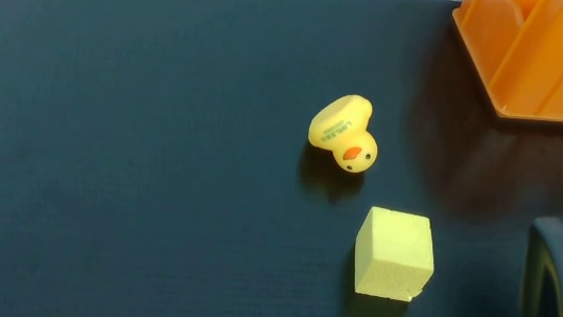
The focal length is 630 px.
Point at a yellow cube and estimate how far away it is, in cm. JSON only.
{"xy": [393, 242], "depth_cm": 36.4}
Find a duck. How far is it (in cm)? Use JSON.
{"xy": [337, 130], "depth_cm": 42.1}
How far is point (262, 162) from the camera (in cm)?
43.1
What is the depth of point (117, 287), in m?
0.34
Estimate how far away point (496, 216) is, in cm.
45.1
